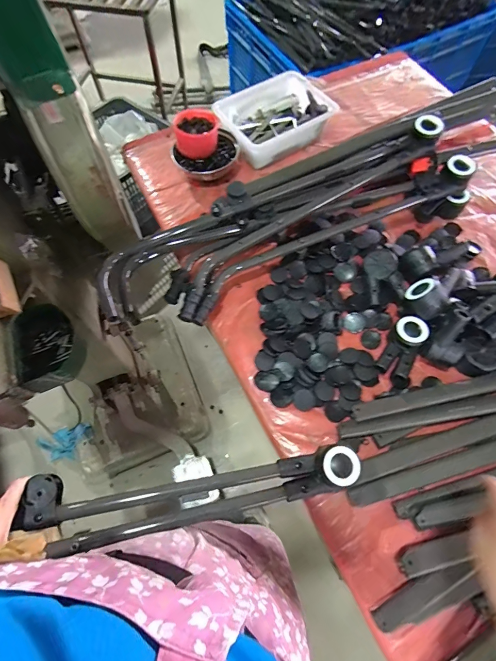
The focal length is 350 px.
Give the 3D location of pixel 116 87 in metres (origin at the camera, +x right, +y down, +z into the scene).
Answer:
(-0.822, -1.513, 2.162)

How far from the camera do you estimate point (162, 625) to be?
0.198 metres

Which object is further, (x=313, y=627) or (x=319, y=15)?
(x=319, y=15)

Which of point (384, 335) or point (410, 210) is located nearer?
point (384, 335)

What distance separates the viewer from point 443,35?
4.755 ft

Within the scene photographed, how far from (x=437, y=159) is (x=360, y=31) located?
3.507 feet

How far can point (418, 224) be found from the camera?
72.2 cm

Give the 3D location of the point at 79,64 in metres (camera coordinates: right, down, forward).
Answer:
(-0.979, -1.546, 2.017)

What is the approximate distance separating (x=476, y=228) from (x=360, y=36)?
3.678ft

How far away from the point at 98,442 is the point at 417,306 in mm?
1152

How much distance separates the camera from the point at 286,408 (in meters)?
0.560

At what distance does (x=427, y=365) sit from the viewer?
0.601 m

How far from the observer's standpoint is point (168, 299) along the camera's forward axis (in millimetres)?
593

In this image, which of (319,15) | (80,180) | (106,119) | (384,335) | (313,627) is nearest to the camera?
(80,180)

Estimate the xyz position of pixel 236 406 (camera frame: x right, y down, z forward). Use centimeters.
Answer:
(-4.5, 30.5, 140.0)

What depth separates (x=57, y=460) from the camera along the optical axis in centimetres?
129.2

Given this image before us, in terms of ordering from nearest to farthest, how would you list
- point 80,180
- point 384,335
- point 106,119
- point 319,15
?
point 80,180
point 384,335
point 319,15
point 106,119

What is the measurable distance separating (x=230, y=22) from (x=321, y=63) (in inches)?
26.91

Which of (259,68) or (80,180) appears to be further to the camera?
(259,68)

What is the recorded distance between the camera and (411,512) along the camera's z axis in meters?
0.481

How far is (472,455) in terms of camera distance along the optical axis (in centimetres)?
50.1

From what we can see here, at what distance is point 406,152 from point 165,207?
1.647 feet

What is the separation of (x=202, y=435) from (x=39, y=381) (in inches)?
33.08
